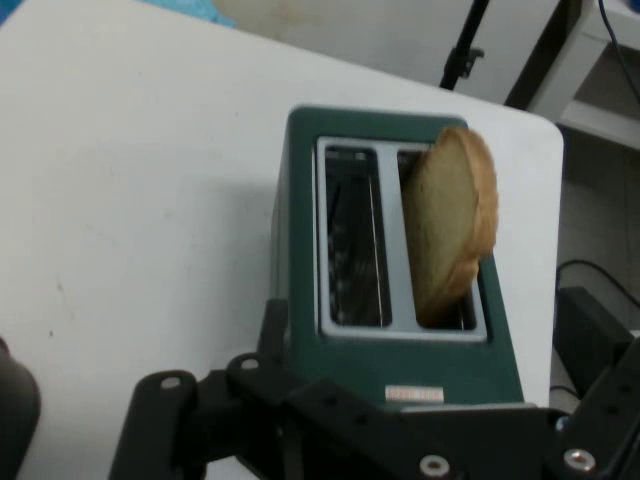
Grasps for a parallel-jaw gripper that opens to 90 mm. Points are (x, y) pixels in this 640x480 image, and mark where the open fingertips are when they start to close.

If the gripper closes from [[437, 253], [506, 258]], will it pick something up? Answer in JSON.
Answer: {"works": true}

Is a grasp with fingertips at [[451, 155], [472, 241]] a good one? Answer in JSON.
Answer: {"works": false, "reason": "too_narrow"}

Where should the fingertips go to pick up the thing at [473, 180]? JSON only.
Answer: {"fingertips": [[410, 180], [514, 213]]}

